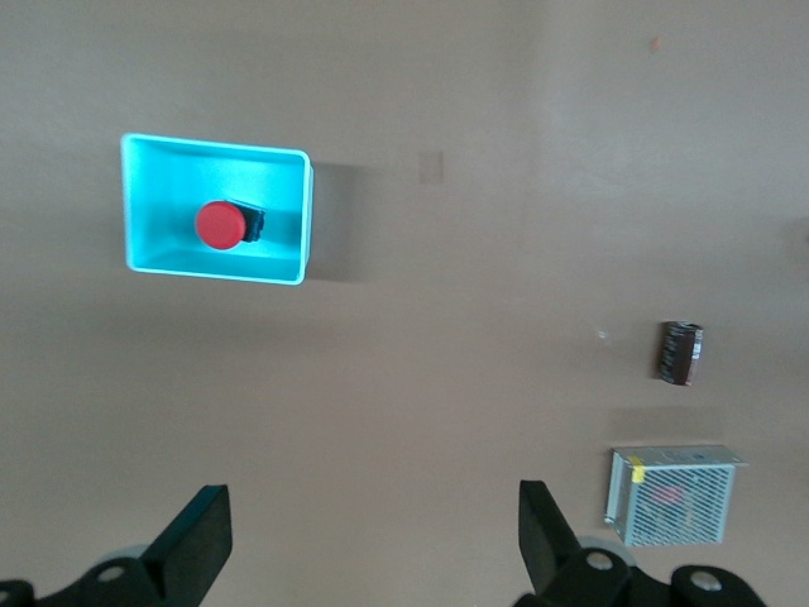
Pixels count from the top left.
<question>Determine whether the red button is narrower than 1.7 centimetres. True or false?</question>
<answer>False.</answer>
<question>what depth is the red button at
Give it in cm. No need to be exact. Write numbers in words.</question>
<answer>Thirty-nine centimetres.</answer>
